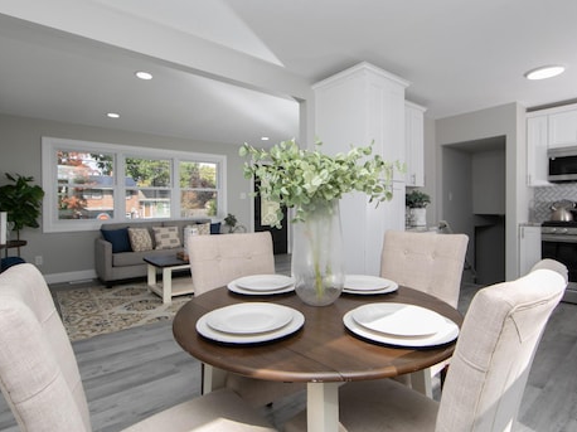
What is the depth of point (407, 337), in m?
1.011
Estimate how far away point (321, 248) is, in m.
1.240
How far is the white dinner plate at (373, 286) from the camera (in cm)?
143.4
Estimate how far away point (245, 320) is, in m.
1.078
